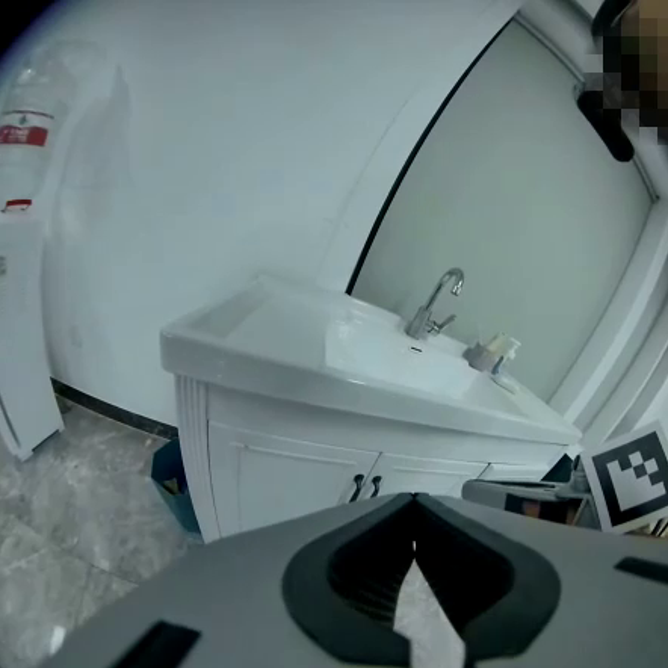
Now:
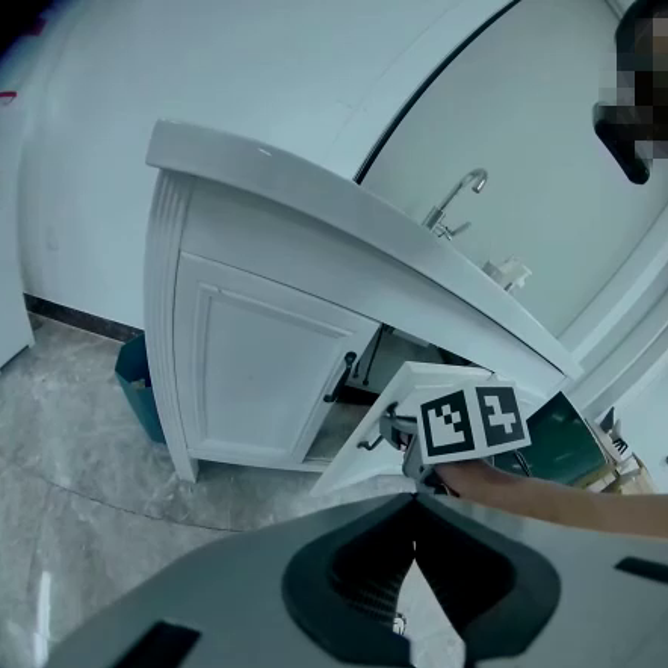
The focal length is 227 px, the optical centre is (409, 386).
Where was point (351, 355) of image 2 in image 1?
[359, 477]
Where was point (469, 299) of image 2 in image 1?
[451, 427]
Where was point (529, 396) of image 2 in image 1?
[530, 472]
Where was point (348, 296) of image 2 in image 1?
[349, 441]
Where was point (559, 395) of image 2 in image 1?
[563, 459]
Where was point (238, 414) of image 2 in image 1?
[267, 522]
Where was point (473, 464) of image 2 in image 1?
hidden
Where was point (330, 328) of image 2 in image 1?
[338, 461]
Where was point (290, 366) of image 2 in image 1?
[309, 488]
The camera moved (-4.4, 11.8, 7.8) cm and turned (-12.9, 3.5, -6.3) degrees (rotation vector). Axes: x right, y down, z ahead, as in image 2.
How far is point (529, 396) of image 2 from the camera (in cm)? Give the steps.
In image 1: (530, 472)
Lens distortion: too large to triangulate
Depth ≈ 61.3 cm
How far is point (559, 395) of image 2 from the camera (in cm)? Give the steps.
In image 1: (563, 459)
Lens distortion: too large to triangulate
Depth ≈ 79.4 cm
